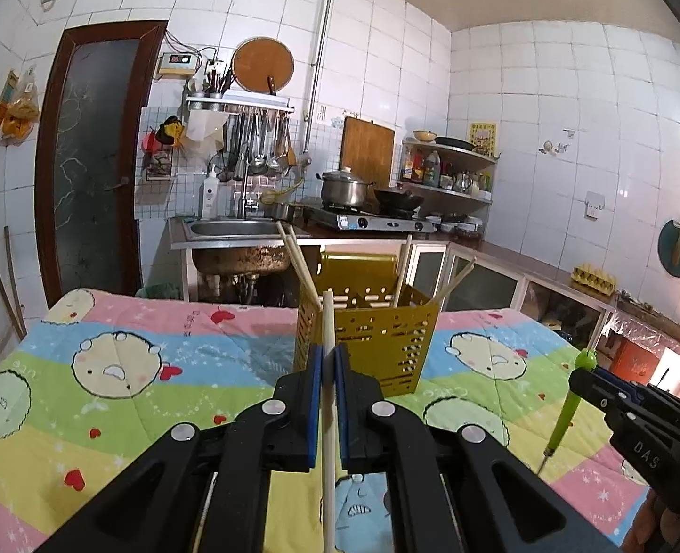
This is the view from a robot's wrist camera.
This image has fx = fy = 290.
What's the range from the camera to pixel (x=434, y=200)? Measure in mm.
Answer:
Approx. 2312 millimeters
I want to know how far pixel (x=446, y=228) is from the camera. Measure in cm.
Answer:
Approx. 202.8 centimeters
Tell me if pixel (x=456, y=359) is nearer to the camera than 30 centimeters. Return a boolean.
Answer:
False
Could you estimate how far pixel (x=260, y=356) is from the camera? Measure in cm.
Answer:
Approx. 38.1 centimeters
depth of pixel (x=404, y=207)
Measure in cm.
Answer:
Approx. 163.7 centimeters
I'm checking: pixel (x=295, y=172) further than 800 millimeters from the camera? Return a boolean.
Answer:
True
